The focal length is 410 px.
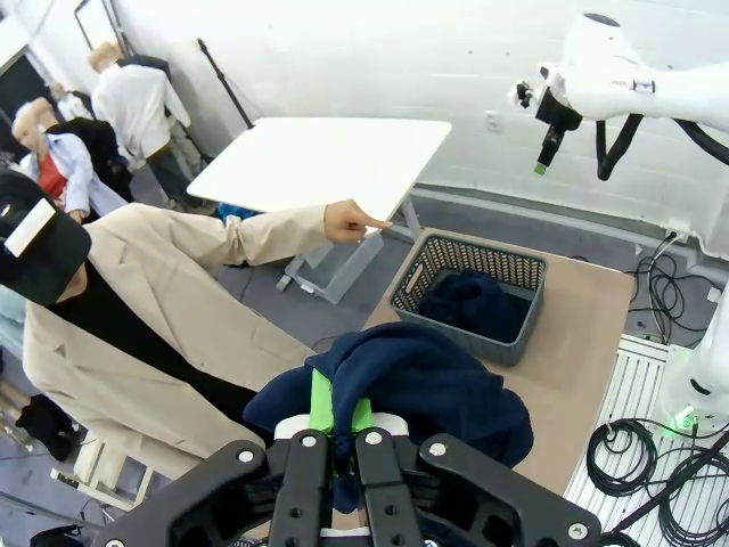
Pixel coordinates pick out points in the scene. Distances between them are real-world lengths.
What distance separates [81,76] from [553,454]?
498.6 centimetres

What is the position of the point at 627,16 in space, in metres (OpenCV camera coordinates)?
(0.966, -0.949, 1.028)

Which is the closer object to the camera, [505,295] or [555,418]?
[555,418]

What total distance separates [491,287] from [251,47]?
6.938 feet

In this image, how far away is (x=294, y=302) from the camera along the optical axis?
2.378m

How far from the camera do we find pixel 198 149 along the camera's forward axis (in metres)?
3.425

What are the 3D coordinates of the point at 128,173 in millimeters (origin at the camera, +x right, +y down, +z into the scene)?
(-1545, -722, 2422)

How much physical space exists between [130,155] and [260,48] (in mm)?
1311

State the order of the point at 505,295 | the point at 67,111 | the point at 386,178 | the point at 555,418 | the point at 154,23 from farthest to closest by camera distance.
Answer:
1. the point at 67,111
2. the point at 154,23
3. the point at 386,178
4. the point at 505,295
5. the point at 555,418

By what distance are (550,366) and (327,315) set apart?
1547mm

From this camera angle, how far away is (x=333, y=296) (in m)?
2.216

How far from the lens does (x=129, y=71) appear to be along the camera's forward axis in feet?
7.555

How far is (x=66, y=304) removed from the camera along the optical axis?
58.3 cm

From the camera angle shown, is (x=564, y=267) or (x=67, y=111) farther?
(x=67, y=111)

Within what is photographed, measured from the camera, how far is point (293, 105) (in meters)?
2.426

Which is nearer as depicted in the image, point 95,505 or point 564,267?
point 564,267

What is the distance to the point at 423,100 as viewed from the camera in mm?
1912

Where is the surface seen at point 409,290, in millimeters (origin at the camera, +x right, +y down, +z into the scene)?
(123, 21, 975)

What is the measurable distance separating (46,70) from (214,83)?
126.45 inches

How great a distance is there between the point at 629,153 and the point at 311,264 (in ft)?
5.668

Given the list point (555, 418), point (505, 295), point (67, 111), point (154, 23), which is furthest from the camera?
point (67, 111)

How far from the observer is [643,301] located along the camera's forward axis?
5.290ft

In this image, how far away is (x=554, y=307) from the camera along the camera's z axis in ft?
2.898
